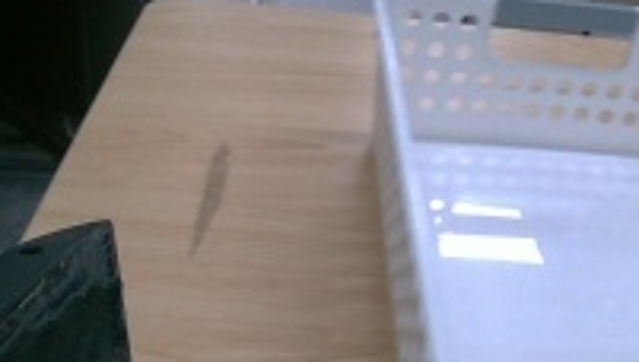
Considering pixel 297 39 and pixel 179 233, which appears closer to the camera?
pixel 179 233

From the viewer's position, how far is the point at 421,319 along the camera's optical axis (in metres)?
0.174

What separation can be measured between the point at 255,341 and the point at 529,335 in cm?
10.9

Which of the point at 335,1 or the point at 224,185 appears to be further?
the point at 335,1

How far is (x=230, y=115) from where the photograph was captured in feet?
1.304

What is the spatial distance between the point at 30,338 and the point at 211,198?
264 millimetres

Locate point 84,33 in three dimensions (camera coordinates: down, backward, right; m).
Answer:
(-0.262, -1.311, -0.417)

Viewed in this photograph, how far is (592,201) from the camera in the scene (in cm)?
35.1

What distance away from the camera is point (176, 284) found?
0.932ft

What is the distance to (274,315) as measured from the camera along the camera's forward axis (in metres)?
0.272

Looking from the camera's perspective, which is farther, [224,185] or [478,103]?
[478,103]

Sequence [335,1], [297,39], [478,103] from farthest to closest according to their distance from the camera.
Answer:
[335,1] → [297,39] → [478,103]

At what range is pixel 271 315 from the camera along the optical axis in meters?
0.272

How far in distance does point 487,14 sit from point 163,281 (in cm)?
20.9

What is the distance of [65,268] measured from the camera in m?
0.078

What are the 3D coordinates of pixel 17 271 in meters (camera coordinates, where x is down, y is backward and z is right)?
(0.010, -0.076, -0.032)

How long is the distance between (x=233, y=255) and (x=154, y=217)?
1.74 inches

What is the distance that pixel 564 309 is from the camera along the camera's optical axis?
28.2 cm

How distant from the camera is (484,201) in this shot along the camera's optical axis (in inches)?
13.54

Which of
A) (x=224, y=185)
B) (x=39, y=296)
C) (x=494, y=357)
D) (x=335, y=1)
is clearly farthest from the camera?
(x=335, y=1)

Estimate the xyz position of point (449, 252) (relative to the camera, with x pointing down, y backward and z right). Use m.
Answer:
(0.033, -0.309, 0.060)

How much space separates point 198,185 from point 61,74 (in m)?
1.120

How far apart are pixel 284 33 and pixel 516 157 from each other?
19.7 cm
